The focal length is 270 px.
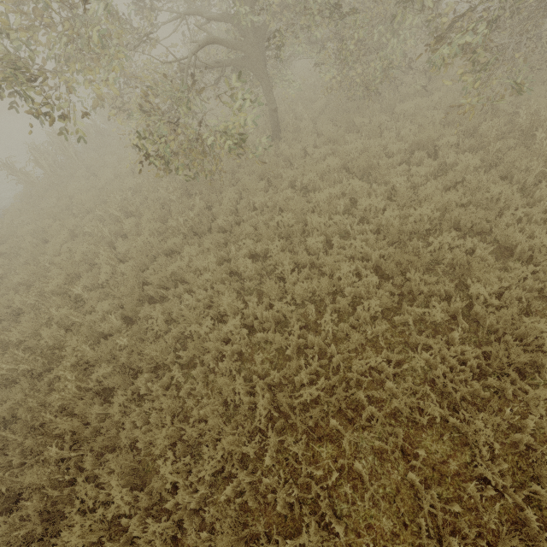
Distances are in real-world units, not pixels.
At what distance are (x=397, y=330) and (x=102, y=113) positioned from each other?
19412mm

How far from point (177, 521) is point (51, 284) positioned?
291 inches

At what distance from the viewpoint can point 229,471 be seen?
464cm

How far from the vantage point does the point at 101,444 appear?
5.12 meters

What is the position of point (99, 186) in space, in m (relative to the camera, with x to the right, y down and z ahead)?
(-7.81, -3.89, 12.27)

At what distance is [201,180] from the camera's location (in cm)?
1012

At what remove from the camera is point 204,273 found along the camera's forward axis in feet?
22.9

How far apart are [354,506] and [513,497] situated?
2034 mm

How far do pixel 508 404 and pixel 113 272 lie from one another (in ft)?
32.1

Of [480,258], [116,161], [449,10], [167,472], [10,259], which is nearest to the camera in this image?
[167,472]

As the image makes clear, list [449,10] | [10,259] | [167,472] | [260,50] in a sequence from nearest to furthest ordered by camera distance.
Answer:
[167,472] → [449,10] → [260,50] → [10,259]

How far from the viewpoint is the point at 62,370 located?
6.13 m

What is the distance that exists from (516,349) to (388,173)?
508 cm

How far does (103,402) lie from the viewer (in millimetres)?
6117

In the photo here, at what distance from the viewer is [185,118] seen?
23.3 feet

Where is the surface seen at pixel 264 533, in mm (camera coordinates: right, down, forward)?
(-134, 3888, 4086)

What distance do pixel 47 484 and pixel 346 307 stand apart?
21.1 ft

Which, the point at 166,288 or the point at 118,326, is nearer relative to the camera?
the point at 118,326

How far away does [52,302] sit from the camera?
8203mm

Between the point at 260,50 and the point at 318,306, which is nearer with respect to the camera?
the point at 318,306

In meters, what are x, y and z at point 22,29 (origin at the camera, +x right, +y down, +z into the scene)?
(-3.83, -3.72, 4.17)

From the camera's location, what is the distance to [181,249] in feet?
27.2

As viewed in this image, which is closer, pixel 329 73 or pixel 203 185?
pixel 329 73
